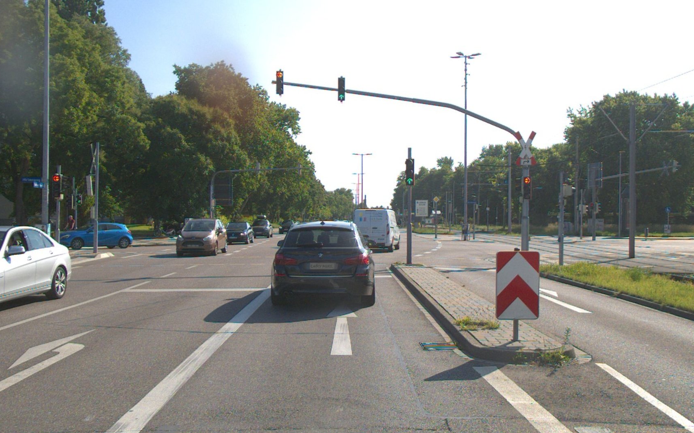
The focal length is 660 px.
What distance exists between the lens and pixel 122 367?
698 cm

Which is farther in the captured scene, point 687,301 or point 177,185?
point 177,185

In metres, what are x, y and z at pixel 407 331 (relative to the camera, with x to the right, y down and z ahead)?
(0.83, 1.49, 8.96)

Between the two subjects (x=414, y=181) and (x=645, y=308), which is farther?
(x=414, y=181)

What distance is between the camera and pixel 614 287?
1490 cm

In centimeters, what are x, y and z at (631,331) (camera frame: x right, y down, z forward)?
(399, 153, 922)

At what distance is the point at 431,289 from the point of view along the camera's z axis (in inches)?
523

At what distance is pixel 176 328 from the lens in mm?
9269

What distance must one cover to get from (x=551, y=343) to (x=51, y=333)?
21.7 feet

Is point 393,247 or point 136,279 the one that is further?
point 393,247

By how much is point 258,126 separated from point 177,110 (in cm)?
1209

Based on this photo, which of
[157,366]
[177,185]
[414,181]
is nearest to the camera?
[157,366]

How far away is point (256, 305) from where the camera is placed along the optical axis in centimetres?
1182

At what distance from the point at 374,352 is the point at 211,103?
56.4m

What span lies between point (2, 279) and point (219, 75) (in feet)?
184

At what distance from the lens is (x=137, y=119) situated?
53755 mm

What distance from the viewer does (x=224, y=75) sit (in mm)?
64305

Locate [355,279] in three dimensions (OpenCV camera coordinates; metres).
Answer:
(0.13, 0.98, 10.73)

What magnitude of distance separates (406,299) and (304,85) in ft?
45.4

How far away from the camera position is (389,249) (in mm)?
31021

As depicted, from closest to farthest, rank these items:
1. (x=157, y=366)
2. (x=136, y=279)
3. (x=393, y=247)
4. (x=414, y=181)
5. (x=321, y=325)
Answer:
(x=157, y=366) → (x=321, y=325) → (x=136, y=279) → (x=414, y=181) → (x=393, y=247)

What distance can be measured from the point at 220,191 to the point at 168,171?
935 cm

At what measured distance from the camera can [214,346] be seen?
7.85 metres
